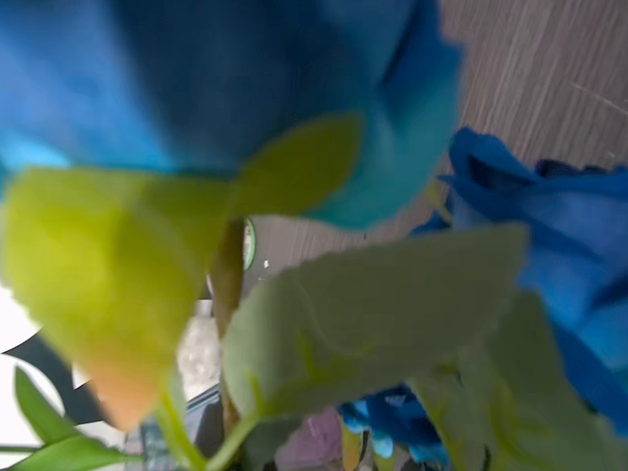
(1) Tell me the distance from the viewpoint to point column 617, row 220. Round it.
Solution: Depth: 8 centimeters.
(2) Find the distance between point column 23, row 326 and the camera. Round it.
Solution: 33 centimeters.
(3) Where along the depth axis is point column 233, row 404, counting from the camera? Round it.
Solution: Approximately 8 centimeters.
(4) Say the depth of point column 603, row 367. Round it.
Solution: It's roughly 8 centimeters from the lens.
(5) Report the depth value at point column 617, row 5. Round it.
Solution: I'd estimate 16 centimeters.
